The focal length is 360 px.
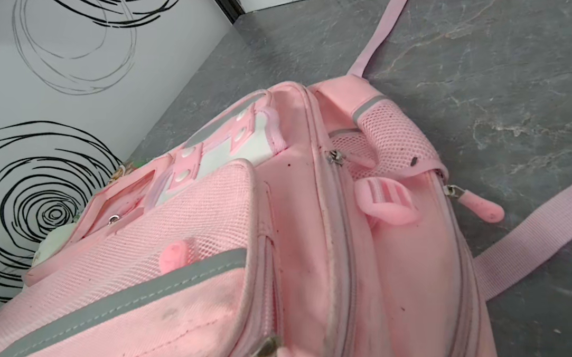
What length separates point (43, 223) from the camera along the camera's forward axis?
0.677m

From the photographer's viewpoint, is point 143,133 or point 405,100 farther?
point 143,133

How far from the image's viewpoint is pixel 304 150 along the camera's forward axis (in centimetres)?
22.6

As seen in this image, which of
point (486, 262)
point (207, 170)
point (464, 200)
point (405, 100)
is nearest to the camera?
point (486, 262)

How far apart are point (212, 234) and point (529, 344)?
7.07 inches

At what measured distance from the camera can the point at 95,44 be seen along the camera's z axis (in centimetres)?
67.7

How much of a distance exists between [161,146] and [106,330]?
0.487 m

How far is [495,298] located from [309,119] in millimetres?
160

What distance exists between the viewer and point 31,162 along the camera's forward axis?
65.0cm

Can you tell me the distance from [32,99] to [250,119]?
550mm

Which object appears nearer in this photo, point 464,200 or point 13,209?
point 464,200

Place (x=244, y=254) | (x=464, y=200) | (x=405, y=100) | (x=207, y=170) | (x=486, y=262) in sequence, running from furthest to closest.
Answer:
1. (x=405, y=100)
2. (x=207, y=170)
3. (x=464, y=200)
4. (x=486, y=262)
5. (x=244, y=254)

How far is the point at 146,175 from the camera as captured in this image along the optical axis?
363mm

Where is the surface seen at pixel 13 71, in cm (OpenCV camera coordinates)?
(-45.7, -16.9, 61.3)

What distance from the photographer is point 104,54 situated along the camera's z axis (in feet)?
2.266

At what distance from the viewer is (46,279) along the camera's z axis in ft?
0.845

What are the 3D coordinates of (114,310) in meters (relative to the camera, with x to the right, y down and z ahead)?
(-0.083, 0.060, 0.174)

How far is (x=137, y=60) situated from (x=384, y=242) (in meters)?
0.683

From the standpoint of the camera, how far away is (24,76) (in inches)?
24.51

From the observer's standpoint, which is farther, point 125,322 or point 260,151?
point 260,151

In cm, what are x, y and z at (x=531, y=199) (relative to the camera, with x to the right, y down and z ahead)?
(16.1, 1.3, 22.7)

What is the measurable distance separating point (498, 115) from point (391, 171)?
0.101 m

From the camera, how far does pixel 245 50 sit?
0.648 m
